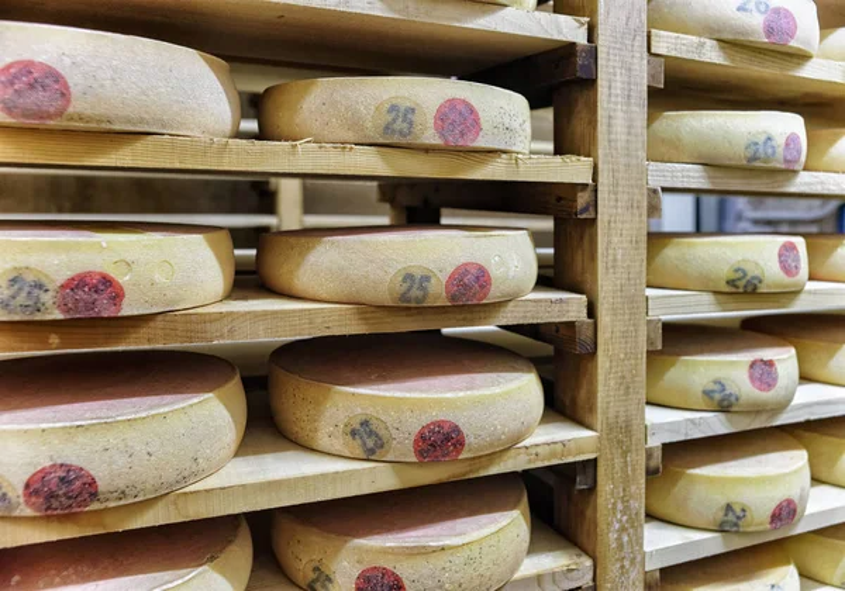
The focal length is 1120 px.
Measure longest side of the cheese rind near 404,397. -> I'd say 30.0 cm.
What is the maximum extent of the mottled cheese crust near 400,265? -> My estimate is 29.9 cm.
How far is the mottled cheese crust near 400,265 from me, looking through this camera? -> The camera is 118.6 cm from the mottled cheese crust near 400,265.
